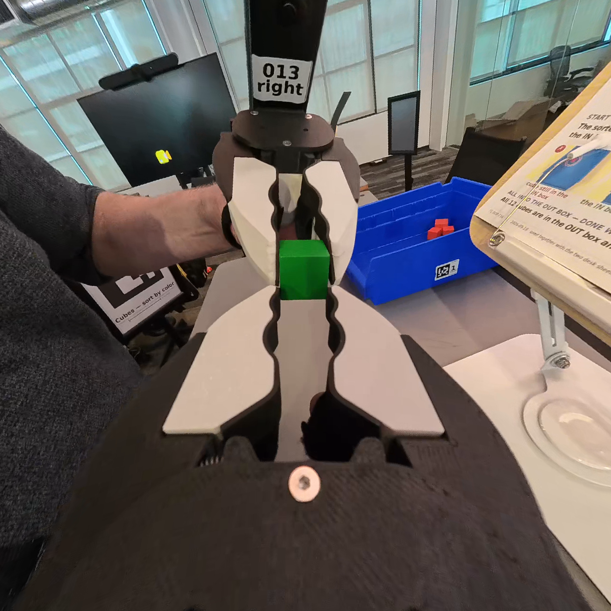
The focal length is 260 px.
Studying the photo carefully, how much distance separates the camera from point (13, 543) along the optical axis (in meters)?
0.125

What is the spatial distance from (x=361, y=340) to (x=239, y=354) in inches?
1.67

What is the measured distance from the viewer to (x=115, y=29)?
3.449 metres

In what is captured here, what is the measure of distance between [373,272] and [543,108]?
5.066m

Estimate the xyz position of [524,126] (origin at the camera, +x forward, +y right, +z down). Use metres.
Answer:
(3.531, 3.022, -2.461)

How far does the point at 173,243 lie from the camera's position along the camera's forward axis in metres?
0.312

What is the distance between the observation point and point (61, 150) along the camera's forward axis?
416.1cm

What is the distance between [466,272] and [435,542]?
0.485 m

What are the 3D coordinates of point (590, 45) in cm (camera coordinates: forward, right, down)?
(378.9, 421.2, -383.6)

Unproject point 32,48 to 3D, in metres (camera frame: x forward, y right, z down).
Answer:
(3.456, -3.683, -3.468)

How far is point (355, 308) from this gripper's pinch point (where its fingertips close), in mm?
43

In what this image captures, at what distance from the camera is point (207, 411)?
0.218ft

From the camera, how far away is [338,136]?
4.441 metres

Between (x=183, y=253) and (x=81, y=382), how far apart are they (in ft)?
0.590

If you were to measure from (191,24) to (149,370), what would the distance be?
14.779ft

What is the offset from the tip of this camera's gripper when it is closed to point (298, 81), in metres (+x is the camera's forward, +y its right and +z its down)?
(0.033, -0.004, -0.147)

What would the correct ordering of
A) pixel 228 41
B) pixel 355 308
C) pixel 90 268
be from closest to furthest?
pixel 355 308, pixel 90 268, pixel 228 41

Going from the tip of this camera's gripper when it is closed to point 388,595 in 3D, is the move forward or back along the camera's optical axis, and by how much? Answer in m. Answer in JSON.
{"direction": "back", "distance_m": 0.107}

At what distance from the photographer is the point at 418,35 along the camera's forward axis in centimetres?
388.3

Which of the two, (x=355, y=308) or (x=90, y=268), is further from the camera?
(x=90, y=268)

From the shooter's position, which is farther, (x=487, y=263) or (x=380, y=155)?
(x=380, y=155)

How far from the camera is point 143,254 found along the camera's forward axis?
0.322 m

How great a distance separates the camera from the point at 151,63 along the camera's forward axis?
8.674 feet

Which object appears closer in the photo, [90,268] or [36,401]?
[36,401]

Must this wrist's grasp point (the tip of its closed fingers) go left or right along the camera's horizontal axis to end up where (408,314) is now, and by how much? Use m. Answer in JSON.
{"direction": "right", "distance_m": 0.168}

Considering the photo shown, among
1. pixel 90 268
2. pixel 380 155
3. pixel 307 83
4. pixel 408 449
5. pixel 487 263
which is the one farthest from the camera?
pixel 380 155

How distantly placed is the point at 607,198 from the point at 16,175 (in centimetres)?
48.6
